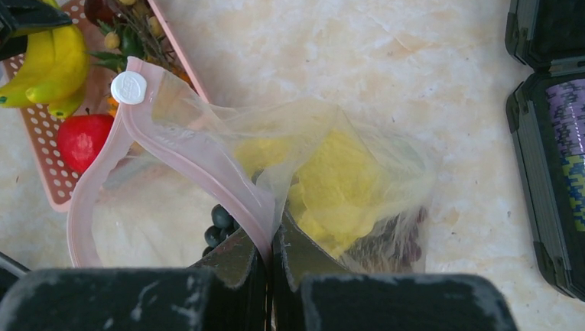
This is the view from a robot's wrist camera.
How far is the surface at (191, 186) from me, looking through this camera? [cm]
42cm.
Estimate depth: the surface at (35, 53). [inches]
15in.
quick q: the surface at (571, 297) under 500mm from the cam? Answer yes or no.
Yes.
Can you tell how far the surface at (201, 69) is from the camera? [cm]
44cm.
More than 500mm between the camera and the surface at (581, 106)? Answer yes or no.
No.
